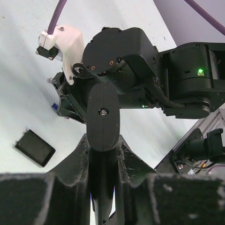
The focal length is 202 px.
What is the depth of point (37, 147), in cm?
36.0
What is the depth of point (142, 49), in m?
0.195
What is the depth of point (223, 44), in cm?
23.1
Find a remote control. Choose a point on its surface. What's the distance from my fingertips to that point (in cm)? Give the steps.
Where the fingertips would meet: at (105, 138), depth ≈ 14.9 cm
Remote control: at (35, 148), depth ≈ 35.8 cm
Forward = object depth - fingertip depth = 35.8 - 14.9 = 20.9 cm
Right of the fingertips ≈ -12.7 cm
Down from the fingertips ≈ 4.4 cm
Total distance = √(forward² + right² + down²) = √(20.9² + (-12.7)² + 4.4²) = 24.8 cm
